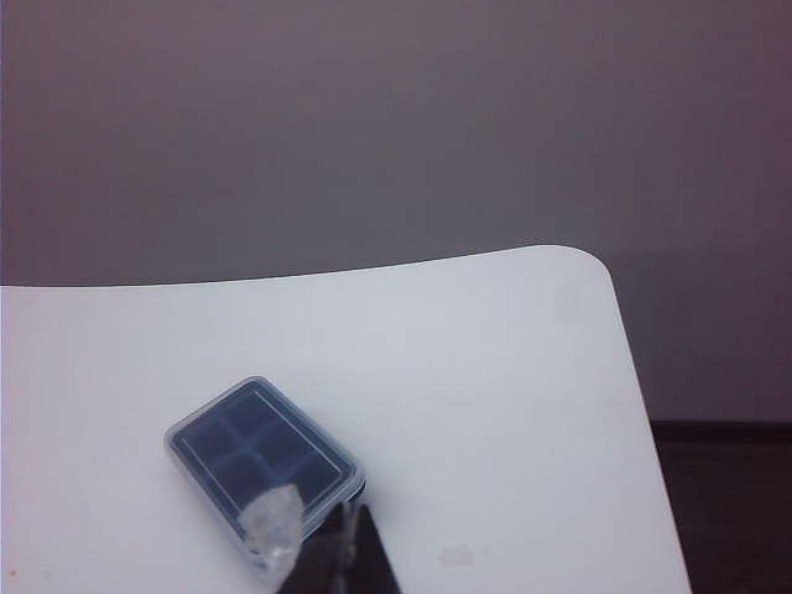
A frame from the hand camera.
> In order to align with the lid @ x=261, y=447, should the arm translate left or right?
My answer: left.
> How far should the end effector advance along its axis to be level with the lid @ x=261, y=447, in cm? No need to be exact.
About 16 centimetres, forward only.
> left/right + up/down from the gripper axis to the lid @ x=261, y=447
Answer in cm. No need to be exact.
The gripper should go 7 centimetres left and 15 centimetres down.
